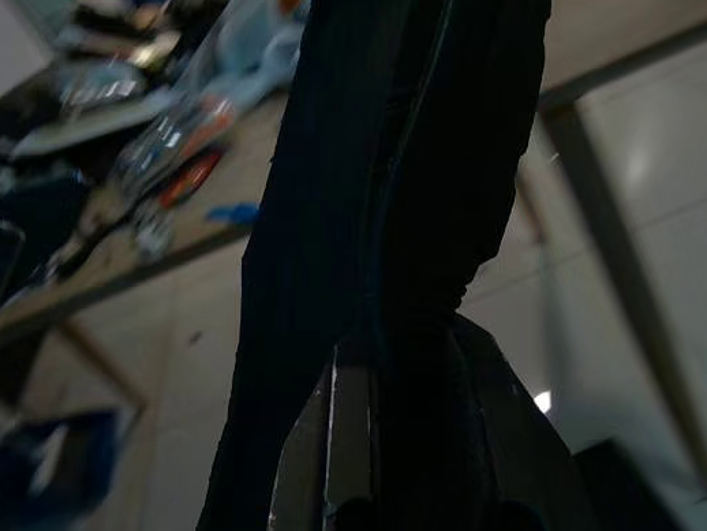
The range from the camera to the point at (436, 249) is nine centimetres.
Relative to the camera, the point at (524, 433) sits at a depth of seven centimetres.
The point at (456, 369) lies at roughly eight centimetres from the camera.
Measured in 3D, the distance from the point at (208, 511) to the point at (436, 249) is ten centimetres.
